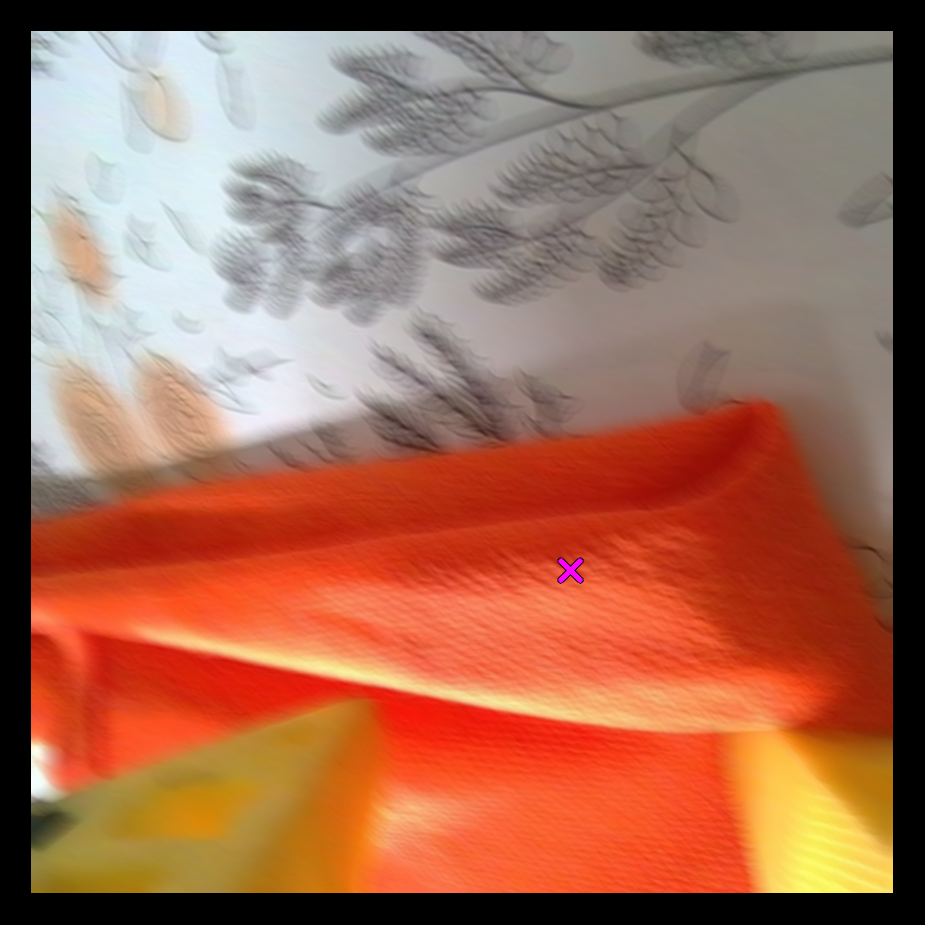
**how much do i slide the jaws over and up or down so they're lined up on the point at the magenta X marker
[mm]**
0 mm to the right, 24 mm up

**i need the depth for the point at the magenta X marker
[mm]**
84 mm

